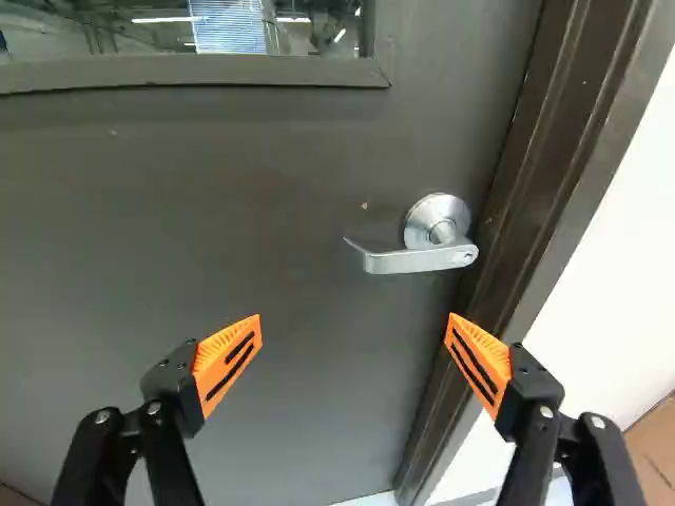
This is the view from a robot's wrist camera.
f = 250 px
Let me know the depth of the surface at x=299, y=56. Use centimetres. Roughly is fine. Leave out the unit.
20
Work out how far the surface at x=211, y=146 is from the surface at x=466, y=72. Use centimetres. Roughly is fine. Leave out the unit.
24
How far is the surface at x=457, y=397 to the surface at x=299, y=56? Use centimetres. Roughly is fine. Leave out the unit.
51
In three-dimensional space, how far apart are the surface at x=374, y=385 and the surface at x=157, y=249? Use centimetres. Roughly is fine. Leave out the unit.
41
